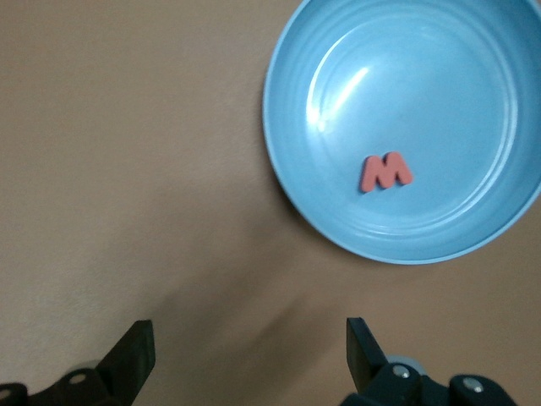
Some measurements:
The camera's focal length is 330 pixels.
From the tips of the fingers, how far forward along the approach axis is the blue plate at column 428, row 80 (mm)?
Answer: 77
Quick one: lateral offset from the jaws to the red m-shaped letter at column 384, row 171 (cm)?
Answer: right: 8.8
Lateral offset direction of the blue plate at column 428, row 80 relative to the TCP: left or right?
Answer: right
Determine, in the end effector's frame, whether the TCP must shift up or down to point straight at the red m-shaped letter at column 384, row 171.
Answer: up
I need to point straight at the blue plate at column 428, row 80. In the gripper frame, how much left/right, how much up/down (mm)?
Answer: right: 120, up: 138
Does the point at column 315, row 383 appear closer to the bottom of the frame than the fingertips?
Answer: yes
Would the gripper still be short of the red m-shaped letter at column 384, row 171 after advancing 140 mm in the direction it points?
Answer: no
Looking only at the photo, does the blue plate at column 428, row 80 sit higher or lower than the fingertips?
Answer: higher
